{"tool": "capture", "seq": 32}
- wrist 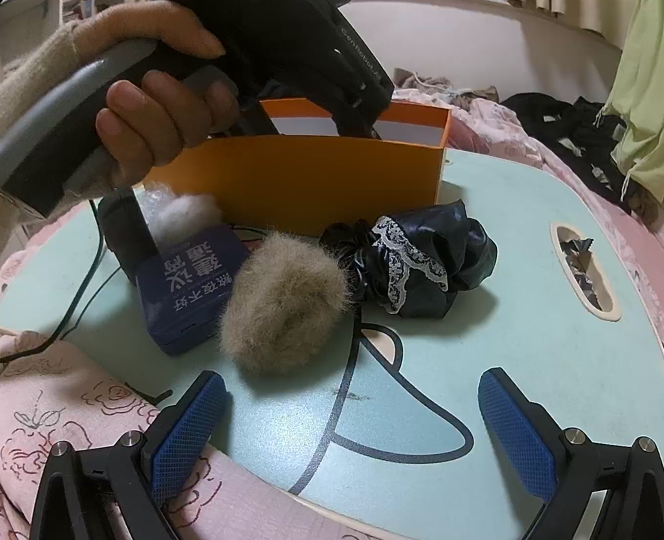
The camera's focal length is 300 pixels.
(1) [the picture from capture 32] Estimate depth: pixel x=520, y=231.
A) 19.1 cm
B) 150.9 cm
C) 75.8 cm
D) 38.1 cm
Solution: A
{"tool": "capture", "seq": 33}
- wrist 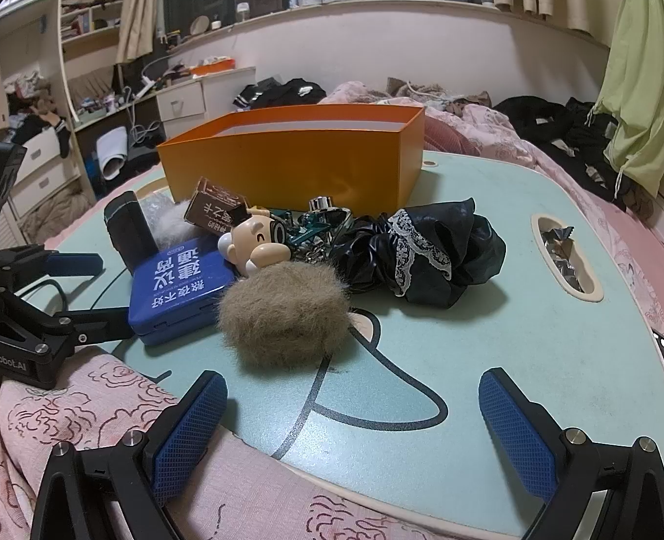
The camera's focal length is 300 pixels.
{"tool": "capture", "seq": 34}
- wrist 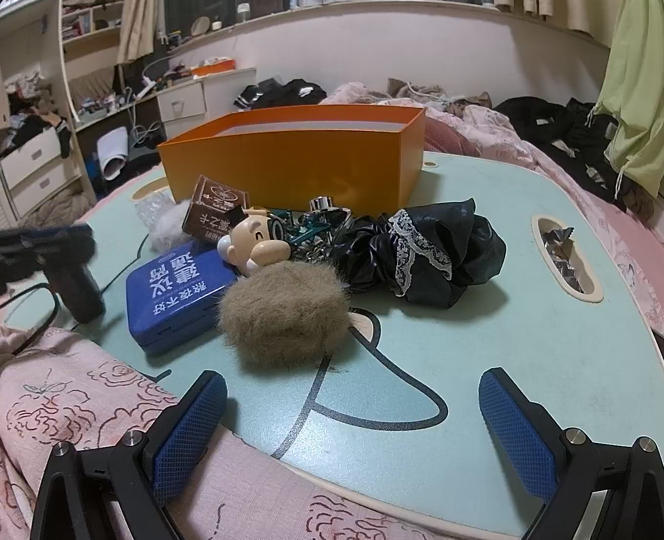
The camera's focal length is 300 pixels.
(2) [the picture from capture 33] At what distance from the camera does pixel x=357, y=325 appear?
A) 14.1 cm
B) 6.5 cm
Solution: A
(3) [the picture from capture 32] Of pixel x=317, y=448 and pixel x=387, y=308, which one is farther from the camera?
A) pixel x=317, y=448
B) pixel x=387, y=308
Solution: B
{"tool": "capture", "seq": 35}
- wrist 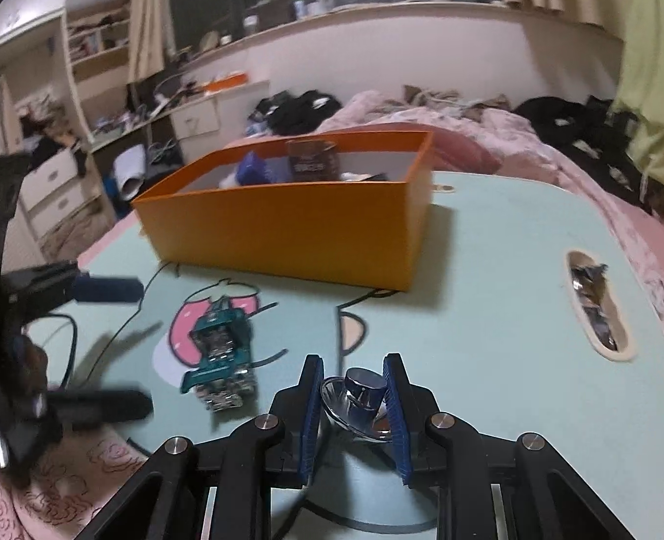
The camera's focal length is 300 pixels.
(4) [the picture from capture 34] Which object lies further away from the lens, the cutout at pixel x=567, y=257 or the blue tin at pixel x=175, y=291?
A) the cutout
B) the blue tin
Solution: A
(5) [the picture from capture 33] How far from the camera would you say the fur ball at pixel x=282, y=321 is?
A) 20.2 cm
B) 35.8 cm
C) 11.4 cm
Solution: C
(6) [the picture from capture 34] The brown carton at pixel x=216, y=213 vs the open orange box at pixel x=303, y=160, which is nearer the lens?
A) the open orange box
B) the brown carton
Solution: B
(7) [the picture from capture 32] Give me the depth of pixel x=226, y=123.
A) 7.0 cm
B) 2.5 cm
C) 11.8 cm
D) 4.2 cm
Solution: C
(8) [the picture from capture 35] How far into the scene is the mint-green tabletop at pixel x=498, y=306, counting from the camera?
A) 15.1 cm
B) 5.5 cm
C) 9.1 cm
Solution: A
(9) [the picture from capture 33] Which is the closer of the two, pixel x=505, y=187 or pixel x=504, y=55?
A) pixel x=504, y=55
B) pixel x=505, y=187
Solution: B
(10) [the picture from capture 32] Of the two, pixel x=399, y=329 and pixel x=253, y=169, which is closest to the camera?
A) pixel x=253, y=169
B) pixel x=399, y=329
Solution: B
